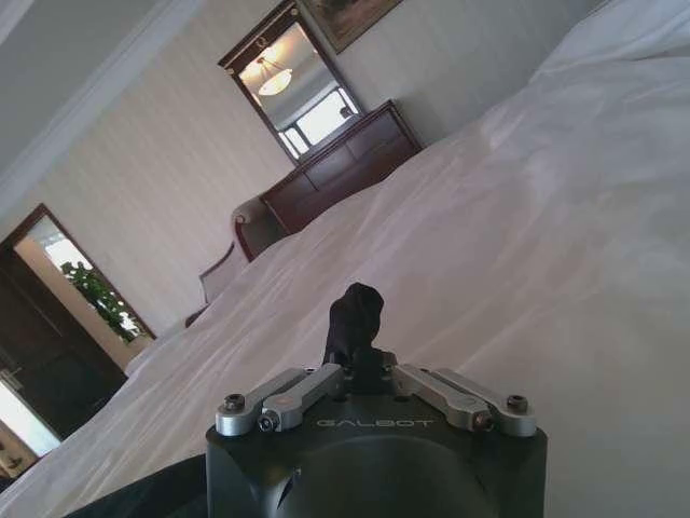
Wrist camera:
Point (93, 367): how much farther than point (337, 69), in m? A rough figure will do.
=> About 1.3 metres.
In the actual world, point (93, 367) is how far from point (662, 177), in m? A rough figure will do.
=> About 5.1 metres.
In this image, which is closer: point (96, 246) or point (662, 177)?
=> Point (662, 177).
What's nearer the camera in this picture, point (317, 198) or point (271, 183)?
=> Point (317, 198).
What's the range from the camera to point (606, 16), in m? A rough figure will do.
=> About 0.8 metres.
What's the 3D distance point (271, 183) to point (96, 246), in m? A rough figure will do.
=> About 1.9 metres.
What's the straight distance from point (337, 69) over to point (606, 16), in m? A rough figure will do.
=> About 2.5 metres.
